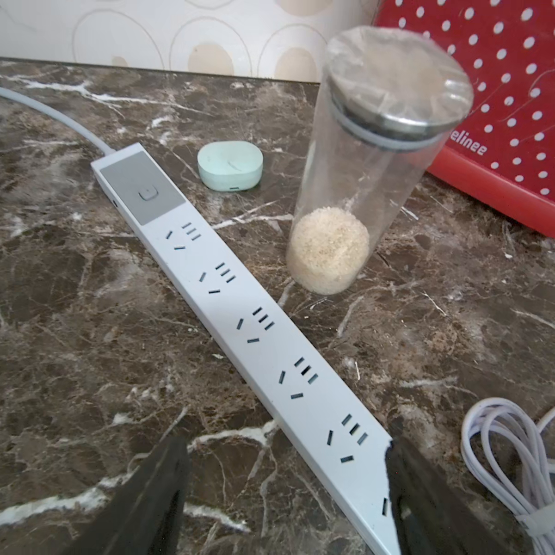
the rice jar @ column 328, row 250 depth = 211 millimetres
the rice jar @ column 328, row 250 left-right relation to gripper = right
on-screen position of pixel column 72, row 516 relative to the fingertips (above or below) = below
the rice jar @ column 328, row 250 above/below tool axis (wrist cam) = up: 7 millimetres
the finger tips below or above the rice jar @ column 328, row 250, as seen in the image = below
